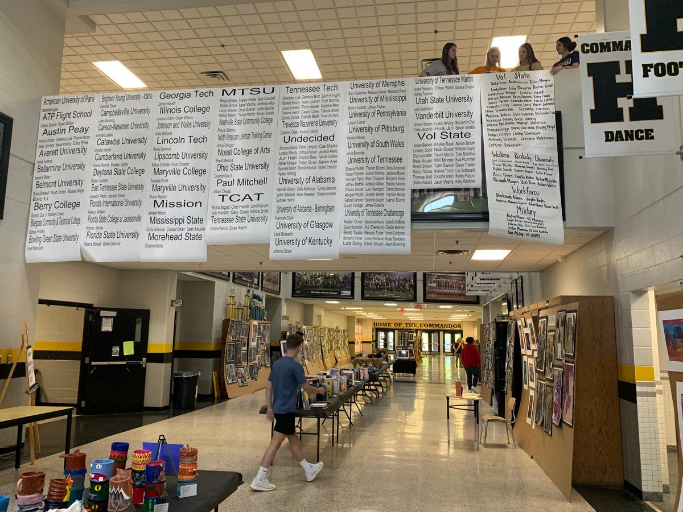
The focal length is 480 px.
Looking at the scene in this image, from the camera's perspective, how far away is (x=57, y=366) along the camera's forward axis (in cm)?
1068

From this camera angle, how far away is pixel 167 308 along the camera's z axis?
1031cm

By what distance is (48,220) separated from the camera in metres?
5.27

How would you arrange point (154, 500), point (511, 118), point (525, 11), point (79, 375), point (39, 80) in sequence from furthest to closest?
point (79, 375) → point (525, 11) → point (39, 80) → point (511, 118) → point (154, 500)

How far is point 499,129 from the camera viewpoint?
15.6 ft

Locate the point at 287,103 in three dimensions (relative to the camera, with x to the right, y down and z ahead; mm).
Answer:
(-567, -1605, 5098)

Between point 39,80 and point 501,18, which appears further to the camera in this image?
point 501,18

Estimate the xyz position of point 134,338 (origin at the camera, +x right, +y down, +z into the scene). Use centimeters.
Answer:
(-427, 171, 998)

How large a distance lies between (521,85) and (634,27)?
2257mm

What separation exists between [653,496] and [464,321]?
32.2 metres

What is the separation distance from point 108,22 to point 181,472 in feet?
24.2

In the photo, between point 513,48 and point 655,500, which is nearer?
point 655,500

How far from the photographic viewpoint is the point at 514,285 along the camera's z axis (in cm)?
1142

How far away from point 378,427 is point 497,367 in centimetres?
292

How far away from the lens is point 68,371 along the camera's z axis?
10.7m

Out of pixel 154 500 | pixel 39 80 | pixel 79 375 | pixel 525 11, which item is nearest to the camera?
pixel 154 500

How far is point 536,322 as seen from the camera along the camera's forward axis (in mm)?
6977

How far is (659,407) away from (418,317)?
25.9m

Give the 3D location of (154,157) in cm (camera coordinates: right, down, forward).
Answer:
(-201, -106, 520)

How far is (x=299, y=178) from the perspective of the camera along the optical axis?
488 cm

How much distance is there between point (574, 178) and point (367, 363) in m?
10.5

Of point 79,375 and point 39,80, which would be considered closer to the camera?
point 39,80

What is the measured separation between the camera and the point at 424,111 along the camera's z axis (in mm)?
4852
